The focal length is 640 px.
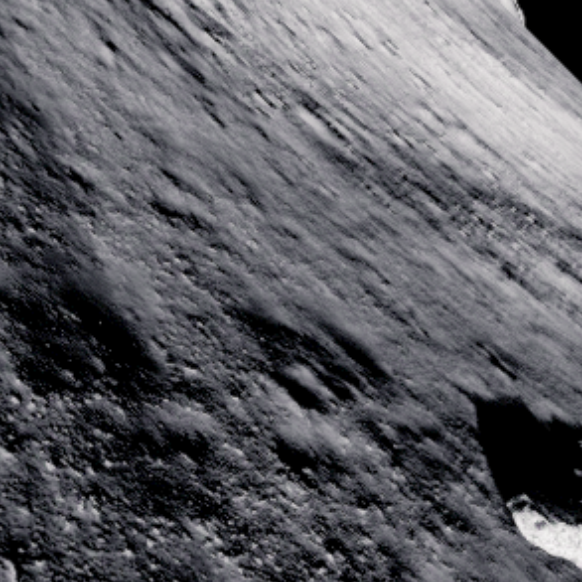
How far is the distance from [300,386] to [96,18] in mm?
9219

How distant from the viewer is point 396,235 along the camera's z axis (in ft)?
47.7

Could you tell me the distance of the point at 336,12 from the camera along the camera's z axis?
25.3m

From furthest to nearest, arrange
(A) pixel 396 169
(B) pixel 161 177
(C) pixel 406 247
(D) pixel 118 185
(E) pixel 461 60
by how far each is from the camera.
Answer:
(E) pixel 461 60
(A) pixel 396 169
(C) pixel 406 247
(B) pixel 161 177
(D) pixel 118 185

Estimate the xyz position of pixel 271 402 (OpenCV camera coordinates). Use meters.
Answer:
(-0.26, 1.28, 7.42)

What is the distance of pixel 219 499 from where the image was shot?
233 inches

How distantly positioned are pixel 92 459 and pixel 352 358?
484 centimetres

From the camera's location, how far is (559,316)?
1644 cm

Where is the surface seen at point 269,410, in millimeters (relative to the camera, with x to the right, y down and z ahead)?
(-279, 1351, 7294)

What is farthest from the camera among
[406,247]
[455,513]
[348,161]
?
[348,161]

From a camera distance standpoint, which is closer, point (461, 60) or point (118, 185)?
point (118, 185)

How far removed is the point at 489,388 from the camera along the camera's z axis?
11417 mm

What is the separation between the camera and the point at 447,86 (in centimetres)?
2726

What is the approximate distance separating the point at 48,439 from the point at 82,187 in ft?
13.7

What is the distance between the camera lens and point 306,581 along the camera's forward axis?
19.2 feet

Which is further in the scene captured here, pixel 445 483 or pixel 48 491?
pixel 445 483

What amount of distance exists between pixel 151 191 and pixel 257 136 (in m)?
5.16

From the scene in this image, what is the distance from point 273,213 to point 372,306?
2.43 metres

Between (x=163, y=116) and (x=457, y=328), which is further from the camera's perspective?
(x=457, y=328)

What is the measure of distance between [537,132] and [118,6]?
21784 mm

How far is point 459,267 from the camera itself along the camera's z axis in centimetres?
1537

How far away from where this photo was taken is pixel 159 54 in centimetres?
1356

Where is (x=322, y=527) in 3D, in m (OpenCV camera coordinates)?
(0.29, 2.35, 6.46)
